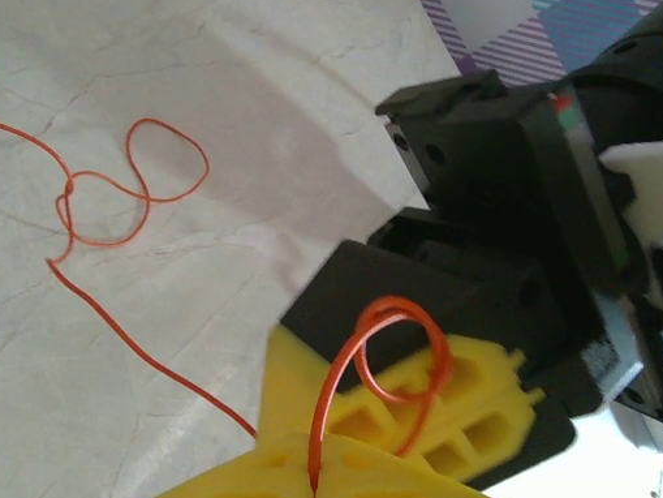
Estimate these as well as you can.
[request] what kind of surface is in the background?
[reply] a pale, marbled surface
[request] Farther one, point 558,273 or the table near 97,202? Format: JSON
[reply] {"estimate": "table near 97,202"}
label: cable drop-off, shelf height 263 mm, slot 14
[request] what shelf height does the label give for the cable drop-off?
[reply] 263 mm
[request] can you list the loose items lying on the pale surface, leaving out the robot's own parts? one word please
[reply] wire
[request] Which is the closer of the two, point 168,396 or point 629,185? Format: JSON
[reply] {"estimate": "point 629,185"}
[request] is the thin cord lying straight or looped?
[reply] looped
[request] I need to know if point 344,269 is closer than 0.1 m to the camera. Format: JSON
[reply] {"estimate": false}
